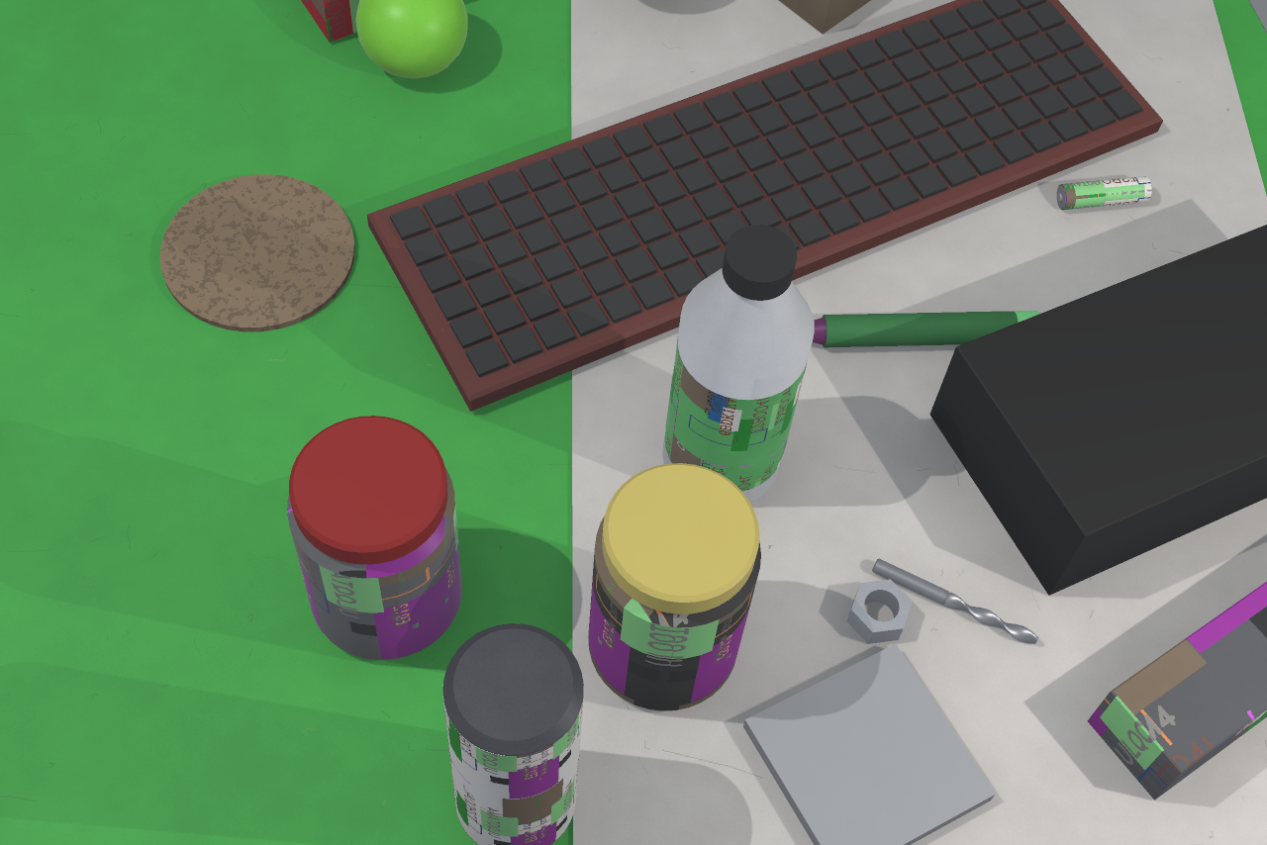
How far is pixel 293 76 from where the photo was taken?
959 millimetres

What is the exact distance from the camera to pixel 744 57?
3.223 ft

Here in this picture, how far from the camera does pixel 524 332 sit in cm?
85.3

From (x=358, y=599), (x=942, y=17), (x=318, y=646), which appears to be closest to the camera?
(x=358, y=599)

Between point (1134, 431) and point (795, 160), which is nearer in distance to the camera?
point (1134, 431)

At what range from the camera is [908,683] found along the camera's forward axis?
77.3cm

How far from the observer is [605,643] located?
0.73 metres

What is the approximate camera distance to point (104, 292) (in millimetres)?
875

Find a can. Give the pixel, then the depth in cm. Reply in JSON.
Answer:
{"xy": [514, 734], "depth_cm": 61.9}

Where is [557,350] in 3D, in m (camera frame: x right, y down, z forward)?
(-0.038, -0.036, 0.852)

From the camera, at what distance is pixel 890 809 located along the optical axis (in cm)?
74.2

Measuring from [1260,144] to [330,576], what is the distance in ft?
1.97

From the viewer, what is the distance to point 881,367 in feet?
2.87

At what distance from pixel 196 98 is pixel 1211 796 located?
64.6 centimetres

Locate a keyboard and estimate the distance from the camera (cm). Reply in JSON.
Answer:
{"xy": [736, 158], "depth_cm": 92.0}

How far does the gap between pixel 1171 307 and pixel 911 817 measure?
28.4 centimetres

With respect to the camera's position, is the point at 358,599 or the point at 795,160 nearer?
the point at 358,599

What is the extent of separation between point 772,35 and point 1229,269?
0.31 metres

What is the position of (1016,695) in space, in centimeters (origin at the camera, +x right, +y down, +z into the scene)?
(17.8, 12.7, 78.3)
